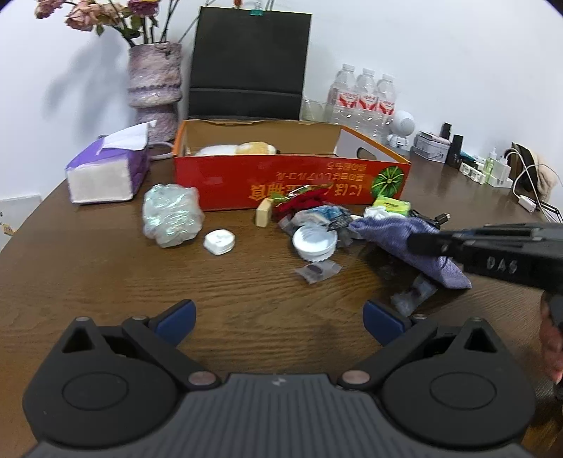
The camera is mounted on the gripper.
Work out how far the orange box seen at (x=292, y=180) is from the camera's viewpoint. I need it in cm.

31.1

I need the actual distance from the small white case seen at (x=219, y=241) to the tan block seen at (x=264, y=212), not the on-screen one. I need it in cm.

6.2

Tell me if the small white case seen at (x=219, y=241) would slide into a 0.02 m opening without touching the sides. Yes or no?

No.

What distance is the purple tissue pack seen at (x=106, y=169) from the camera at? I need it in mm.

277

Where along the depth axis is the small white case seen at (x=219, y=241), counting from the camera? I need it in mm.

248

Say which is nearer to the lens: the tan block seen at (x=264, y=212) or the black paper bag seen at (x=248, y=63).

tan block

